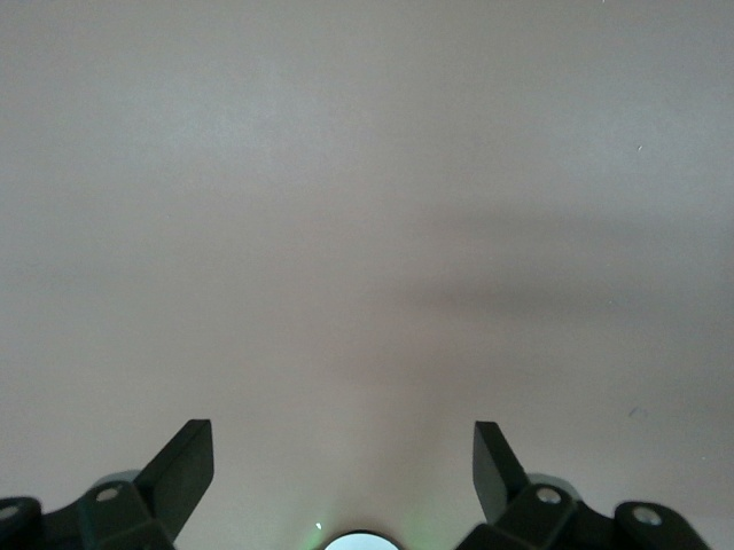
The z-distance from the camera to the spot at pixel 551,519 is 9.7 cm.
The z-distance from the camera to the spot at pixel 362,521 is 71.9 cm.
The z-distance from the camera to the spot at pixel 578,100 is 55.3 cm.
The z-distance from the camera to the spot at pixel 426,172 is 58.0 cm.
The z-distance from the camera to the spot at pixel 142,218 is 60.8 cm.
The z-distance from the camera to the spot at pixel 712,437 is 66.2 cm.
